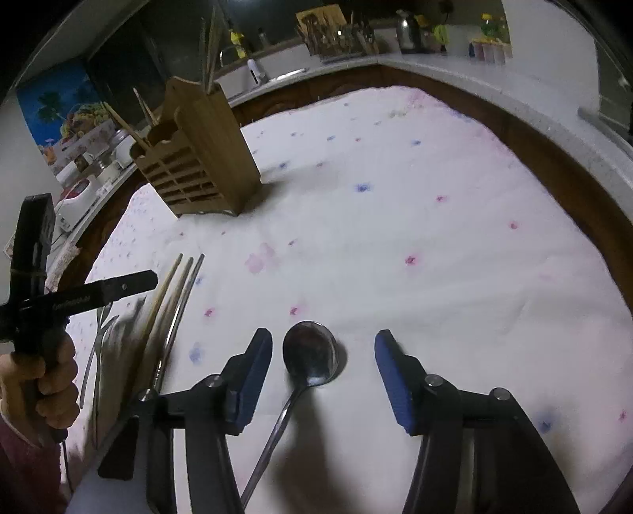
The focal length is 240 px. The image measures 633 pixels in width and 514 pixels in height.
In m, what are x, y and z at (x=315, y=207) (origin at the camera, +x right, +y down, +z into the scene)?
(-0.005, -0.058, 0.218)

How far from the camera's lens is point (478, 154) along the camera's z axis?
200mm

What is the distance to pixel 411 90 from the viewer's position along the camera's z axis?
14.95 inches

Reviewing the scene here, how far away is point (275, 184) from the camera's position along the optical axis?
0.272 meters

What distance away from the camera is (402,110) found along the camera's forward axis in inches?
12.55

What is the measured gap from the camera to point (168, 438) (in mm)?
54

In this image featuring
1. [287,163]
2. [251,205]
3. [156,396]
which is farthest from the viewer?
[287,163]

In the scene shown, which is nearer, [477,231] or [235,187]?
[477,231]

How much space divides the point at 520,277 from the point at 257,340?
0.522 feet

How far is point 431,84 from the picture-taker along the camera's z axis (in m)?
0.438

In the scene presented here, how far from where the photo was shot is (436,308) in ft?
0.418

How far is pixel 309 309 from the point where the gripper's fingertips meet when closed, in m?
0.029

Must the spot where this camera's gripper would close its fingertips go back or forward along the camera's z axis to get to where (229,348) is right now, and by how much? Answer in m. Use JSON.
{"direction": "forward", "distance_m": 0.025}

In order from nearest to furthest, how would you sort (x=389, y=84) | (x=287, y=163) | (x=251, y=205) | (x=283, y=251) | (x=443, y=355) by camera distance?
1. (x=443, y=355)
2. (x=283, y=251)
3. (x=251, y=205)
4. (x=287, y=163)
5. (x=389, y=84)

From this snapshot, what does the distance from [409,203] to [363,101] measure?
0.344 m

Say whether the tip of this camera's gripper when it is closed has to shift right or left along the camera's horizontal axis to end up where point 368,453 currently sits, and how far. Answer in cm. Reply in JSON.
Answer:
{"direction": "right", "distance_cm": 2.1}

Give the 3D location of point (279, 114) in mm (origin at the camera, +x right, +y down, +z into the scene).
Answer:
(-92, -346, 452)

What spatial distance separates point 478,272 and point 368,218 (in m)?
0.095

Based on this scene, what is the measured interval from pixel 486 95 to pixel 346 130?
249mm

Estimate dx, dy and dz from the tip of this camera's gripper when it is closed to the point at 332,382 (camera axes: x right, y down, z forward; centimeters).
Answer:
(0.5, 2.3, -0.8)

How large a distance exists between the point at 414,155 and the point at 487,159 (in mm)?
82

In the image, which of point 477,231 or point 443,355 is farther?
point 477,231

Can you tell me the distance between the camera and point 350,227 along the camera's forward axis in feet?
0.618

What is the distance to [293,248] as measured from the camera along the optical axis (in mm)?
194

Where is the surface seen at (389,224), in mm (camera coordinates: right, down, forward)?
(52, -35, 178)

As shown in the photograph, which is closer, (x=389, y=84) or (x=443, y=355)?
(x=443, y=355)

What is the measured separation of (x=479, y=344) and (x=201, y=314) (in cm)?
19.8
